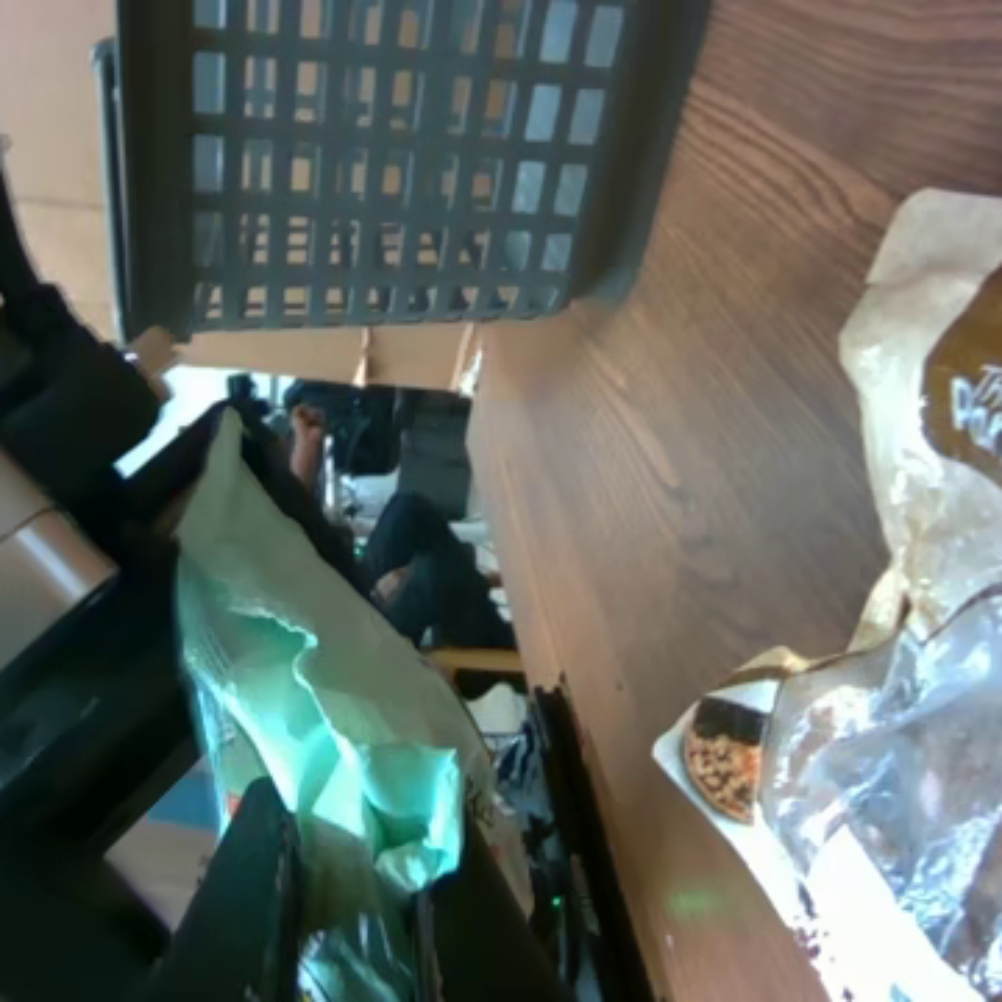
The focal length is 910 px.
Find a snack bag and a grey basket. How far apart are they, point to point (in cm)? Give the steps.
Snack bag: pixel (969, 780), depth ≈ 20.9 cm
Grey basket: pixel (388, 154), depth ≈ 44.5 cm
Offset in the image plane ≈ 27.0 cm
Depth offset = 44.5 - 20.9 = 23.6 cm
Straight-line distance = √(offset in the image plane² + depth offset²) = √(27.0² + 23.6²) = 35.9 cm
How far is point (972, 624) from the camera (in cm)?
21.4
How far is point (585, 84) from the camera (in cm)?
43.6
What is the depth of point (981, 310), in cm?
20.8
